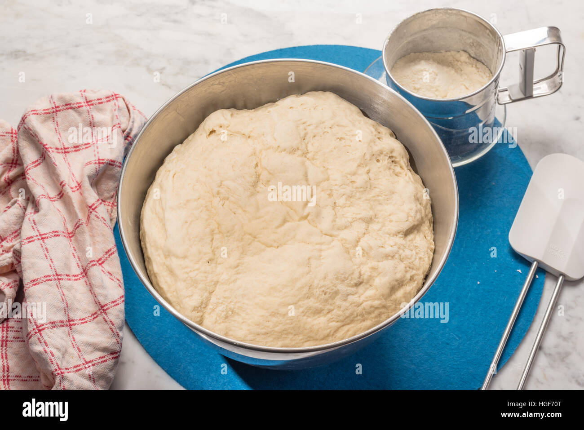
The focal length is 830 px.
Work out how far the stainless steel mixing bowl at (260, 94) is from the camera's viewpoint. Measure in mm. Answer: 734
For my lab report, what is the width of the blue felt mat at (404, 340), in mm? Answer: 329
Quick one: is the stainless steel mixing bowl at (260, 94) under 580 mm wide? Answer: Yes.
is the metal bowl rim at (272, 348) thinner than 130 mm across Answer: No.
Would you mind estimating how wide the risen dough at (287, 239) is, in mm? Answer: 231
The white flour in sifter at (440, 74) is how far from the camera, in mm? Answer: 782
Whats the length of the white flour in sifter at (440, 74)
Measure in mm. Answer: 94
